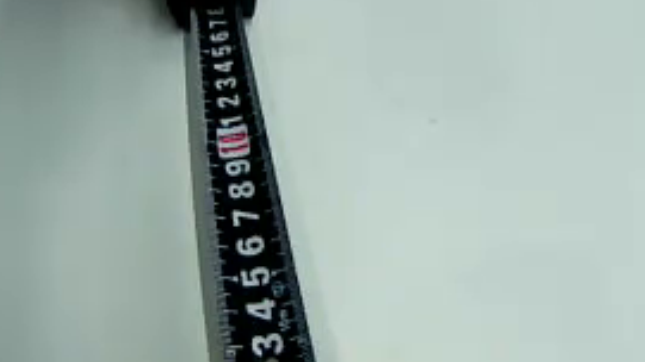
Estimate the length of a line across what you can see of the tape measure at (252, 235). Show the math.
Real size ≈ 2.5 cm
Endpoints: (200, 247), (286, 228)
Apparent size = √((286 - 200)² + (247 - 228)²) = 88 px
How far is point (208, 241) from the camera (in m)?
0.147
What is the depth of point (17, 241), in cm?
16.1
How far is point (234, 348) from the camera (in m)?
0.123
